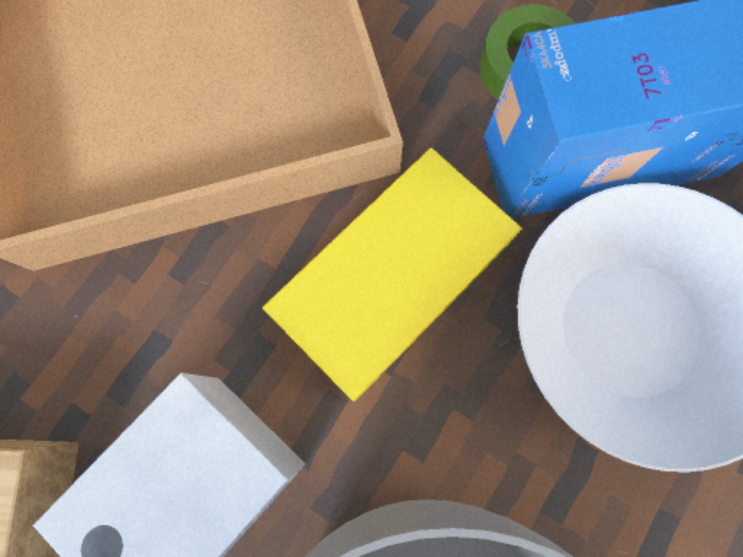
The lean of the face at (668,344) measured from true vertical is 90 deg.
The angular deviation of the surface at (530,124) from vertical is 0 deg.
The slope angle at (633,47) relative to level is 0 deg.
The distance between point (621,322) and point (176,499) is 23 cm.
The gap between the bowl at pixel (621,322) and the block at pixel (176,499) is 11 cm.
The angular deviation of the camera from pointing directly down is 13 deg.
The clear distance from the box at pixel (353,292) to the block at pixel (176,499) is 4 cm.
